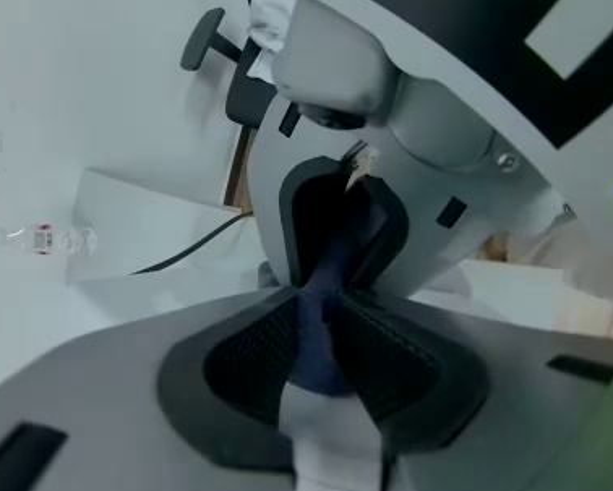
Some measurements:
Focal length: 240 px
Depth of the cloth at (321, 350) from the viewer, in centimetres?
roughly 9.3 centimetres

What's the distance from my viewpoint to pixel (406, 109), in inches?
roughly 2.6 inches

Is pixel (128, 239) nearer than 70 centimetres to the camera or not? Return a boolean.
true

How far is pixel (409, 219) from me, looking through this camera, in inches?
roughly 4.0 inches

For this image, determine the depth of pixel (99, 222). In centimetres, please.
roughly 49.7 centimetres

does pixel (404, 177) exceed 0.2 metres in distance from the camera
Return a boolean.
false

